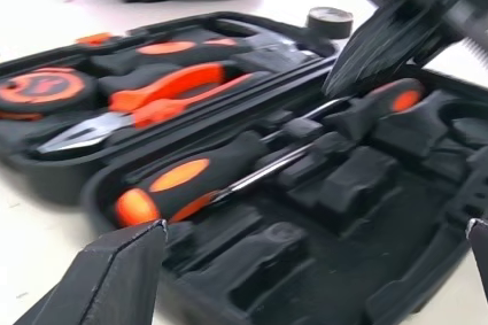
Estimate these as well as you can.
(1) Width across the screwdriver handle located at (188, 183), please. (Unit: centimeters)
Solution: 2.3
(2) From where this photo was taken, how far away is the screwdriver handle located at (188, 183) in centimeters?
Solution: 19.5
